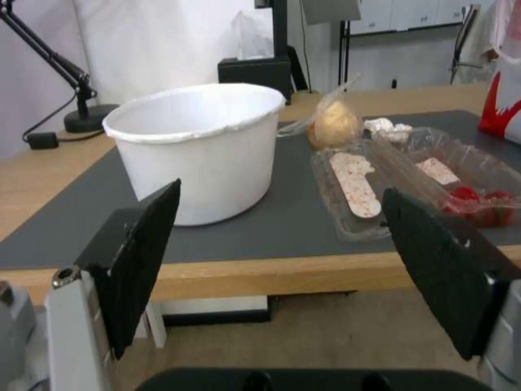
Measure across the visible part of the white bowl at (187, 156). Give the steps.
Actual size ~ 17.6 cm
Edges: (124, 165), (274, 144)
Size in the image = sqrt((274 - 124)**2 + (165 - 144)**2) = 151 px
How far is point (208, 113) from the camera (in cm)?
44.3
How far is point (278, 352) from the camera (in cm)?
110.3
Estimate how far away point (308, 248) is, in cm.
27.5
